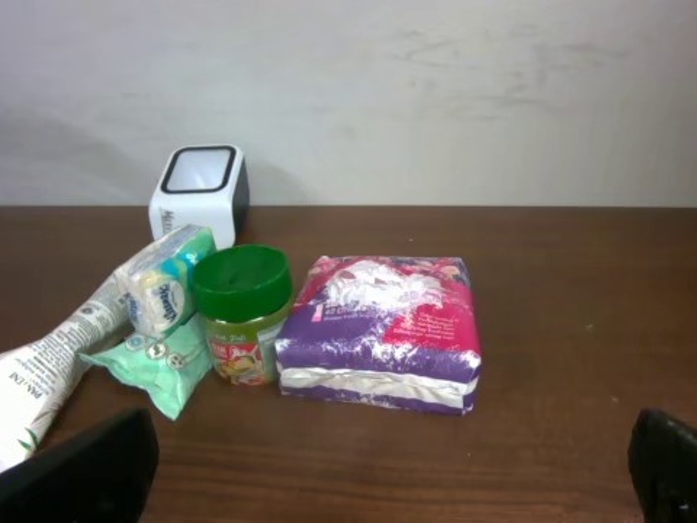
In this image, the depth of the surface at (x=617, y=193) is roughly 58.3 cm.
Between the surface at (x=424, y=60) and the surface at (x=382, y=490), the one lying at greater depth is the surface at (x=424, y=60).
The photo places the surface at (x=587, y=273) at a depth of 45.3 cm.
The z-distance from the camera to the surface at (x=482, y=199) is 61.2 cm.
As the crow flies, the surface at (x=617, y=193) to the surface at (x=140, y=150) is 62.8 cm.
The range from the camera to the surface at (x=549, y=497) is 25.6 cm.
The camera sees the surface at (x=140, y=150) at a depth of 64.1 cm.
